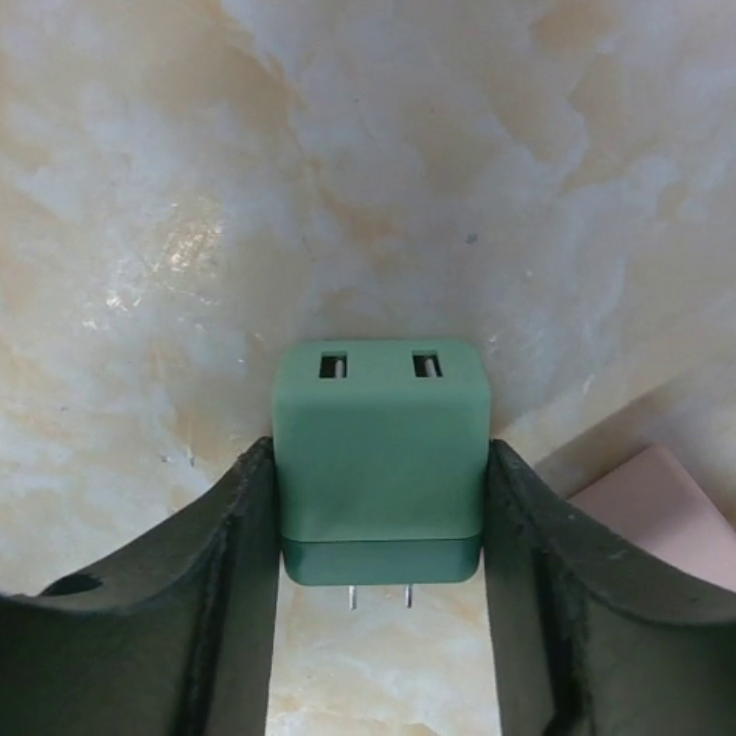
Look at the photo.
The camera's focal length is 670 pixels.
- Suppose the picture is spun 180°: on which side of the teal charger at pixel (379, 401) does the pink charger at pixel (649, 502) land, left or right?
1. right
2. left
- 2
- If the pink charger at pixel (649, 502) were shoved straight toward the teal charger at pixel (379, 401), which way would it slide in the camera's view, left or right?
1. right
2. left
- 2
